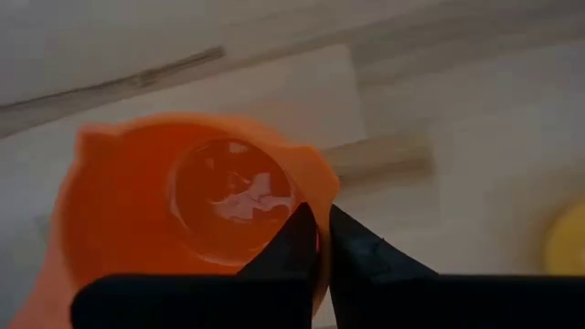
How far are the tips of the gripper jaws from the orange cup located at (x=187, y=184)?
6 cm
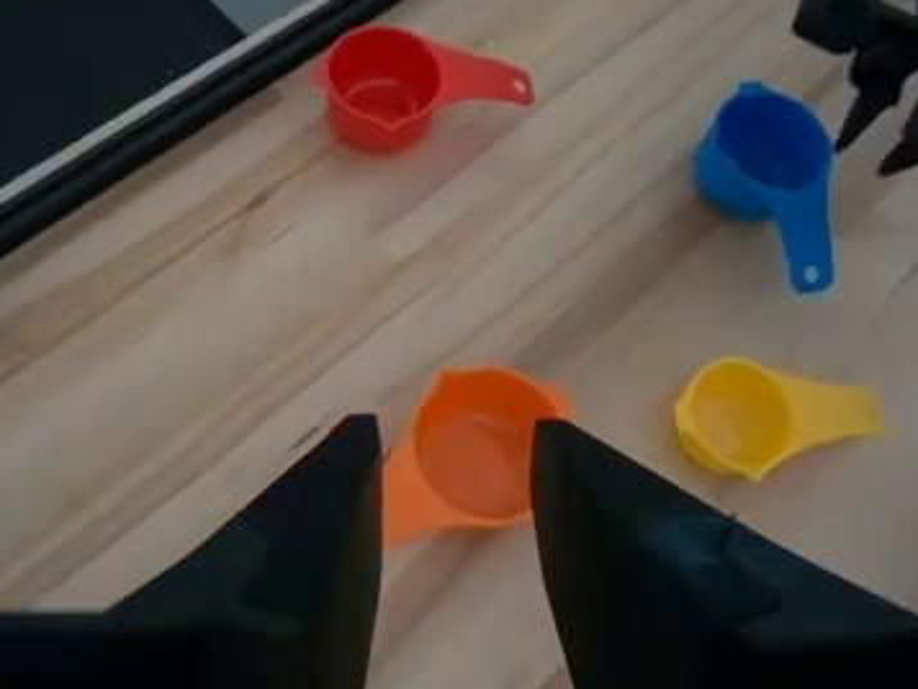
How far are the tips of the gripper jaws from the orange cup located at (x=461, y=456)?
37 cm
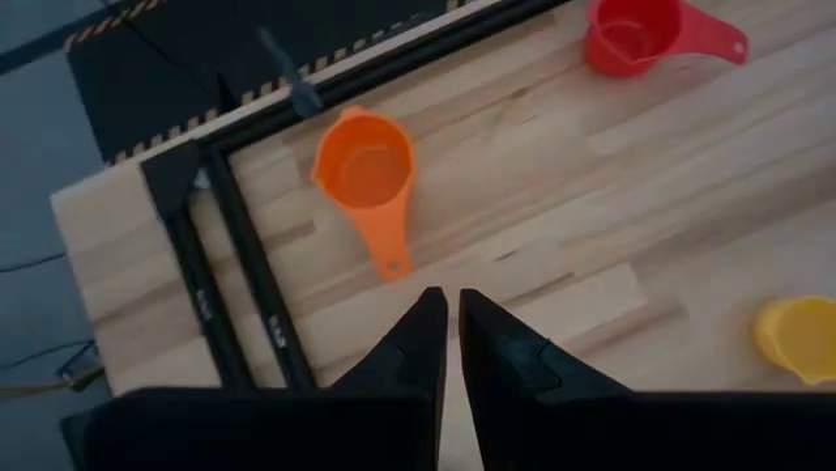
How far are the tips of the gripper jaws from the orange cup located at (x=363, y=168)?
32 cm
